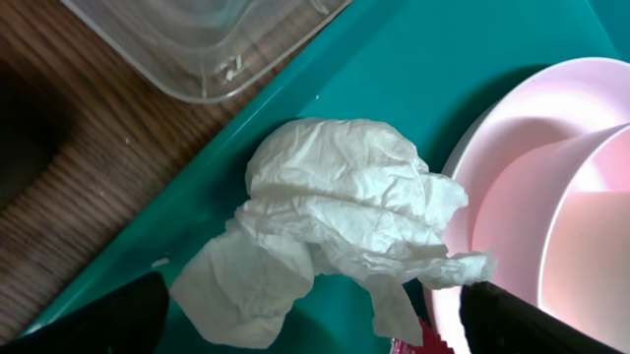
Which half of the photo could you skip when looking for the part of the pink bowl seen at (522, 205), left or right?
[A] right
[B] left
Answer: B
From the point of view of a person staring straight into this camera, is the pink bowl seen at (522, 205) toward their left or right?
[A] left
[B] right
Answer: A
